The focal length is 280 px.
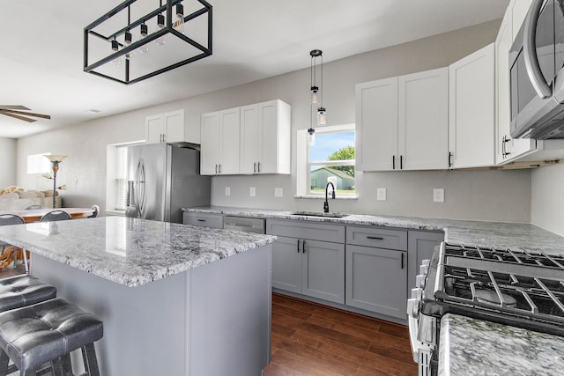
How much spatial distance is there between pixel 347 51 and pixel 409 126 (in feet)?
3.76

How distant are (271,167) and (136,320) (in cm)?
235

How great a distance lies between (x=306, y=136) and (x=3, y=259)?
4525 millimetres

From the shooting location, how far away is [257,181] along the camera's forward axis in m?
3.82

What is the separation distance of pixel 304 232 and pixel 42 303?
2042 mm

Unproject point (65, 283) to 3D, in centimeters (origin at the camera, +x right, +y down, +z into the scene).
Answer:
(-124, 55, 158)

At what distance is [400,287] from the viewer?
2.36 m

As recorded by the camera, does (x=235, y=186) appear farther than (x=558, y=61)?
Yes

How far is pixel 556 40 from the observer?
0.74m

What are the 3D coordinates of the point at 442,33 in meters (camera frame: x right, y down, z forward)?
(1.56, -1.49, 2.68)

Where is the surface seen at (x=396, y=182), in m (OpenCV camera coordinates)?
(1.20, -0.06, 2.90)

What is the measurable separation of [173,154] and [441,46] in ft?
10.7

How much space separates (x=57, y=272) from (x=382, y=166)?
262cm

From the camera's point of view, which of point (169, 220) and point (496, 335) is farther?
point (169, 220)

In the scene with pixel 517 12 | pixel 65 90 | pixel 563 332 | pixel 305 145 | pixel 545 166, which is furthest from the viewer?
pixel 65 90

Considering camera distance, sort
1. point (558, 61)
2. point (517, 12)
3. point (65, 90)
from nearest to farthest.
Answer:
point (558, 61), point (517, 12), point (65, 90)

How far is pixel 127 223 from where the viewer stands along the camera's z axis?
88.1 inches

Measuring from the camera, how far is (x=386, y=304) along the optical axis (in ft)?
7.95

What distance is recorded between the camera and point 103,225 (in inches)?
81.6

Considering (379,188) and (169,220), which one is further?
(169,220)

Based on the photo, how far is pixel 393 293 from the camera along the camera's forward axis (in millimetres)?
2385

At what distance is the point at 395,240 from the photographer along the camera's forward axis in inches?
93.4

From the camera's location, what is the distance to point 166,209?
360 cm
